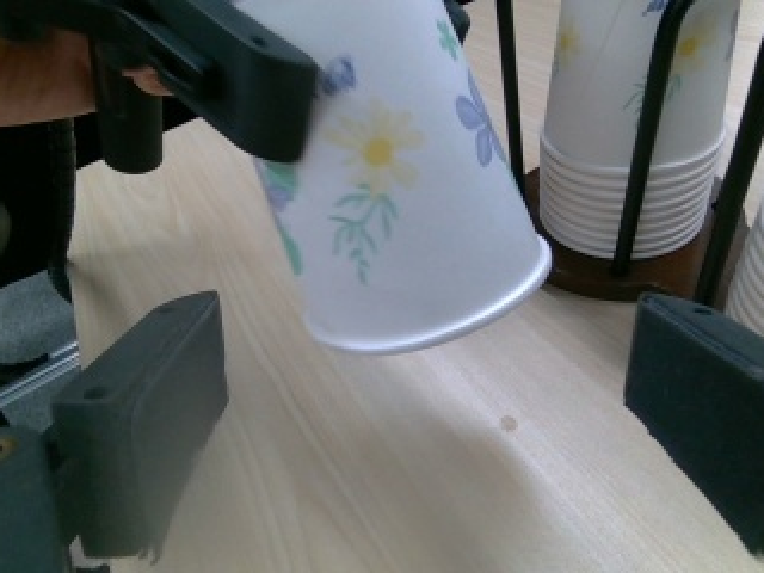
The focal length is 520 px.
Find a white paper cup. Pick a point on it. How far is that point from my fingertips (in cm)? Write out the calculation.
Where the fingertips would meet: pixel (419, 316), depth ≈ 11.2 cm
White paper cup: pixel (419, 256), depth ≈ 12.0 cm
Ahead = object depth - fingertip depth = 12.0 - 11.2 = 0.8 cm
Right of the fingertips ≈ 0.0 cm
Down from the fingertips ≈ -1.3 cm
Total distance = √(ahead² + right² + down²) = √(0.8² + 0.0² + (-1.3)²) = 1.5 cm
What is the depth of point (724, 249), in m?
0.17
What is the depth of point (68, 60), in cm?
19.4
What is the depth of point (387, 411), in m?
0.21
